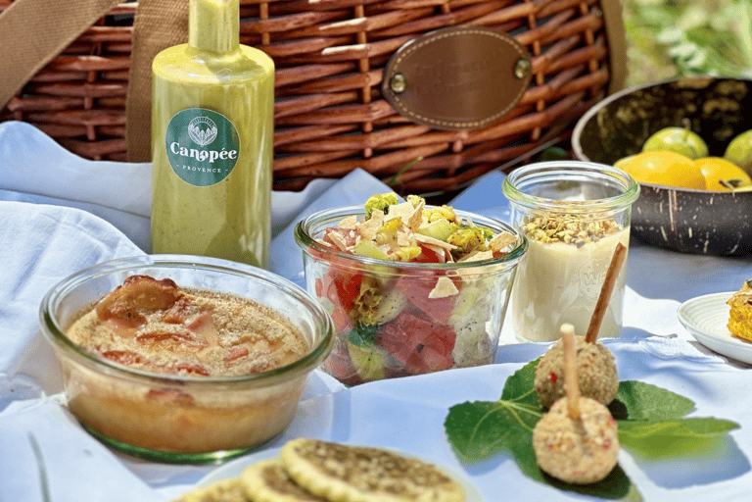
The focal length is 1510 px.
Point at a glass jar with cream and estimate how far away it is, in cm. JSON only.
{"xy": [567, 245], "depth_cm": 73.4}
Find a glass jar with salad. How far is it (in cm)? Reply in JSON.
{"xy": [408, 285], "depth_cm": 67.5}
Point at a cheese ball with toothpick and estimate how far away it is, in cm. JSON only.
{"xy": [576, 430], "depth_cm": 60.7}
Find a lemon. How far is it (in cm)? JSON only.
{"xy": [665, 170], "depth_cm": 83.9}
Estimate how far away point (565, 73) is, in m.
0.932
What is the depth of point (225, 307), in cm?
67.2
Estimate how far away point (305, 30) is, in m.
0.805
